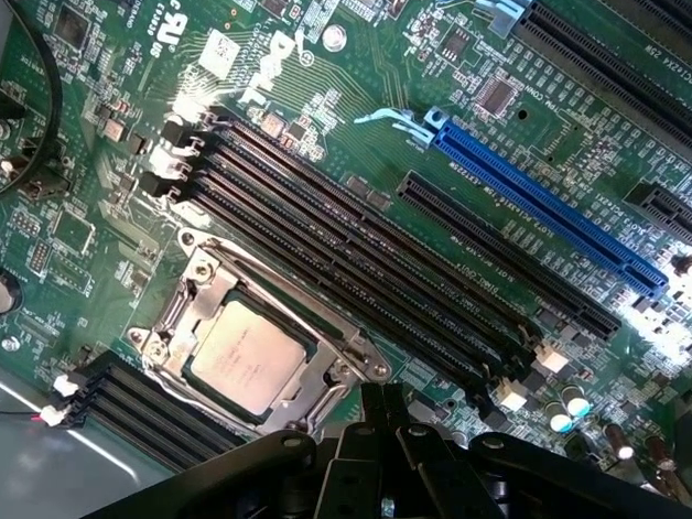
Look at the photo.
- Which is nearest the camera out of the spot at pixel (425,355) and the spot at pixel (171,439)? Format: JSON
- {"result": "spot at pixel (425,355)"}
- Need depth of the spot at pixel (404,294) from the camera. Answer in mm. Format: JSON
- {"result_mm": 163}
- I need the actual distance from the spot at pixel (30,191) to the spot at pixel (88,131), not the on-screen one. Answer in mm. Format: JSON
- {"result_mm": 31}
- Depth of the spot at pixel (76,477) minus depth of the spot at pixel (88,131), in mm? Format: JSON
- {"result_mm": 25}
- Say whether the spot at pixel (30,191) is located less than 260 millimeters from the camera that shot this. Format: JSON
- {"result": true}
